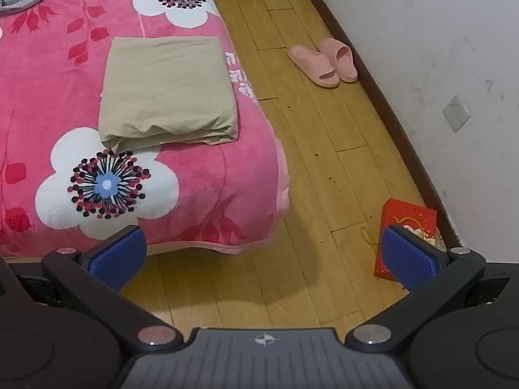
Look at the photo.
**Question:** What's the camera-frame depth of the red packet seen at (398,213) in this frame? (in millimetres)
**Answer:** I'd say 1095mm.

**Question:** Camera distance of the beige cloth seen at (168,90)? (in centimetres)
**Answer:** Around 61.0cm.

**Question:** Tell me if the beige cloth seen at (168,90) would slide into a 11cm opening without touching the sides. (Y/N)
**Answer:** N

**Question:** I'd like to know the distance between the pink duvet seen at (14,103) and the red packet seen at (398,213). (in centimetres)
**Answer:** Roughly 107.4cm in a straight line.

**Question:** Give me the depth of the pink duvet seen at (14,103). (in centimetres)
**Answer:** I'd estimate 59.8cm.

